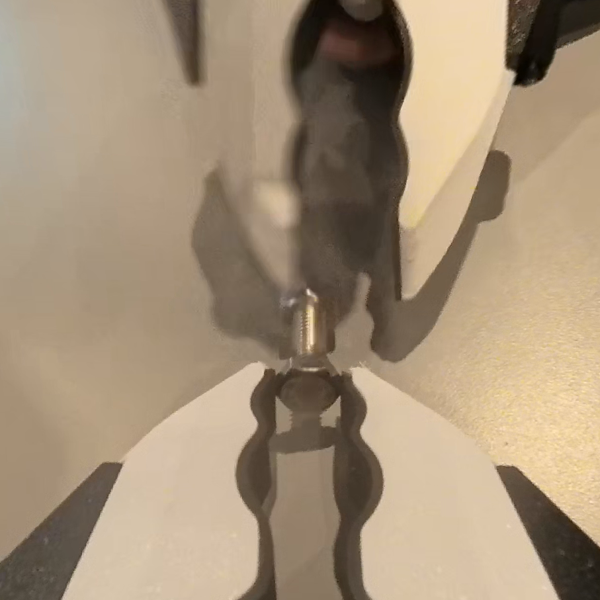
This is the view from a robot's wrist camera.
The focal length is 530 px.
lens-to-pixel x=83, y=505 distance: 81 mm
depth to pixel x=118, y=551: 72 mm
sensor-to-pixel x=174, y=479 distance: 87 mm
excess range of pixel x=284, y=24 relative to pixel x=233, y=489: 59 mm
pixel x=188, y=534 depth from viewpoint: 75 mm
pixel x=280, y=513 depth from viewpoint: 142 mm
